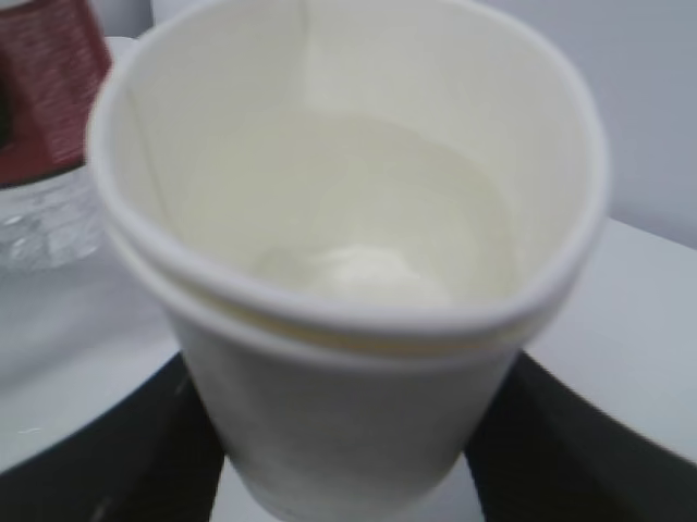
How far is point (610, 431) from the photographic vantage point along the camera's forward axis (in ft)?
0.248

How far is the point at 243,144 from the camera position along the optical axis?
112 millimetres

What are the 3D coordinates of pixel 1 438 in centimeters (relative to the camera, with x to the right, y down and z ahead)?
(-13.4, 7.6, 20.6)

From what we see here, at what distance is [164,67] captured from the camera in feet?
0.290

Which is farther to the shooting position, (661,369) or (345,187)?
(661,369)

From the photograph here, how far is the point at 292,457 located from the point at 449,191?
0.207ft

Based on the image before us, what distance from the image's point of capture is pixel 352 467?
0.286 ft

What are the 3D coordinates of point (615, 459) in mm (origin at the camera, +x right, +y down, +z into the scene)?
(33, 28, 68)

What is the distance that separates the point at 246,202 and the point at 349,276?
3.5 centimetres

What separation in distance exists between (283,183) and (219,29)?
0.126 feet

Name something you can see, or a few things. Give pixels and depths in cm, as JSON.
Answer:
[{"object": "paper cup", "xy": [349, 272], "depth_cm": 14.0}]

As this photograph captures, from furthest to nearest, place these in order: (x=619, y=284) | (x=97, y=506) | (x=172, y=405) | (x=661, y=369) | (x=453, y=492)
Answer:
(x=619, y=284), (x=661, y=369), (x=453, y=492), (x=172, y=405), (x=97, y=506)

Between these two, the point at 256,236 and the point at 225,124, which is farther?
the point at 256,236

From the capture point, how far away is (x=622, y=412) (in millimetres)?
223

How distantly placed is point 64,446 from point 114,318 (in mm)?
206

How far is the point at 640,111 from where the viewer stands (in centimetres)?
32.2

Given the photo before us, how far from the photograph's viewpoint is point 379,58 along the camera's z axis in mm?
107

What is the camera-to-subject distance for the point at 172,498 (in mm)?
78
